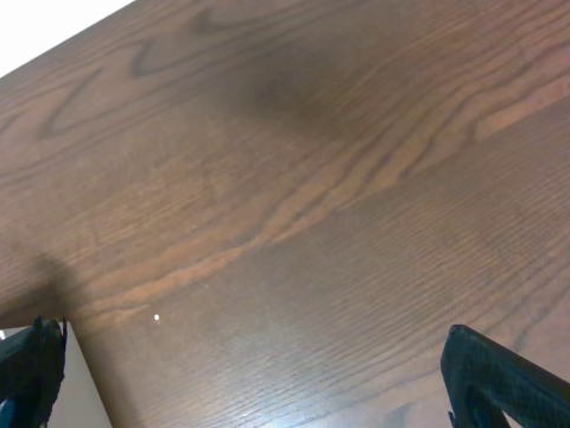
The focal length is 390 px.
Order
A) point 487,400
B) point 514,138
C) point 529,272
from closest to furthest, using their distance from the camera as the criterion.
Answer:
point 487,400
point 529,272
point 514,138

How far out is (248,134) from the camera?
41.0cm

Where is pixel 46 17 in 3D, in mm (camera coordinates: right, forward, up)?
(-279, 425, 231)

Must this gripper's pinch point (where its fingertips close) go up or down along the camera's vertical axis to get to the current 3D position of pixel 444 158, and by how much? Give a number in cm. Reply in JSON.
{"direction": "up", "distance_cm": 8.8}

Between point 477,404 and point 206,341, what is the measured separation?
12.66 inches

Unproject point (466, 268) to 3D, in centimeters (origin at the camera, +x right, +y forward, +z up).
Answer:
(16.4, 36.5, -4.9)

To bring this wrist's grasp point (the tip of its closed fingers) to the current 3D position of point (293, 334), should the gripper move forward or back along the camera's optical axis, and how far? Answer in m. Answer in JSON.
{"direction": "forward", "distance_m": 0.273}

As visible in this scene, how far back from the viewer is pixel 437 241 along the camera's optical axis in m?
0.371

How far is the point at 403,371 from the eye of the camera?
1.158ft

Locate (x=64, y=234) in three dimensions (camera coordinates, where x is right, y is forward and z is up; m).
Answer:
(-0.246, 0.410, -0.023)

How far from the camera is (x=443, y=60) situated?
15.93 inches

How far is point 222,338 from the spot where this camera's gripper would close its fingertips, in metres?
0.297

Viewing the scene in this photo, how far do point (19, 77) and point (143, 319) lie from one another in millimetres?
345

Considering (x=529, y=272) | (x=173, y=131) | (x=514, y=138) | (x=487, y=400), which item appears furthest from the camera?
(x=173, y=131)

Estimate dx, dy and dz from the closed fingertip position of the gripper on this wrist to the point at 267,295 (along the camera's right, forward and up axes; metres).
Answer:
(-0.009, 0.282, -0.045)

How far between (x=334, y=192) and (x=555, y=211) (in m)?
0.197

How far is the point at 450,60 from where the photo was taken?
404 mm

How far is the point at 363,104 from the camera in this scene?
15.91 inches

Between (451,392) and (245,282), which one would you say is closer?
(451,392)

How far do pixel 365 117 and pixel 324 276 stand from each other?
167mm

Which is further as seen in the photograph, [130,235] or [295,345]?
[130,235]

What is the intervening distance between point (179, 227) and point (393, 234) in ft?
0.704

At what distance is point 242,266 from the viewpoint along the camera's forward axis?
15.13 inches

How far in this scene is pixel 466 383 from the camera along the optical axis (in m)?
0.090

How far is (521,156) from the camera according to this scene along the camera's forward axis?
37.9 centimetres

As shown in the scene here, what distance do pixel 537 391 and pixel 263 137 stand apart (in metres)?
0.362

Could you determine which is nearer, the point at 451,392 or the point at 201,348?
the point at 451,392
